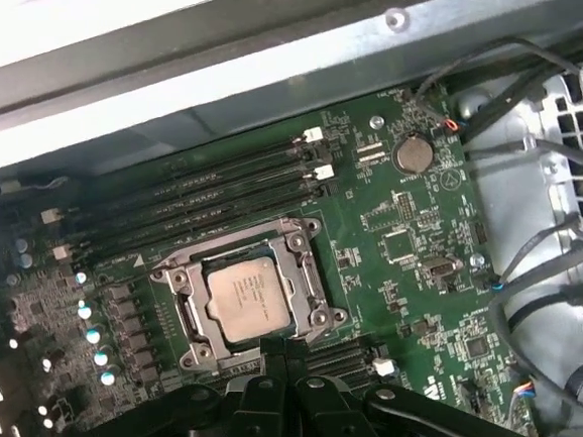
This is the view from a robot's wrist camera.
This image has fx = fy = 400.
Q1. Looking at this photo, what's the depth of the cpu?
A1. roughly 23.1 cm

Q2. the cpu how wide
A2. roughly 4.5 cm

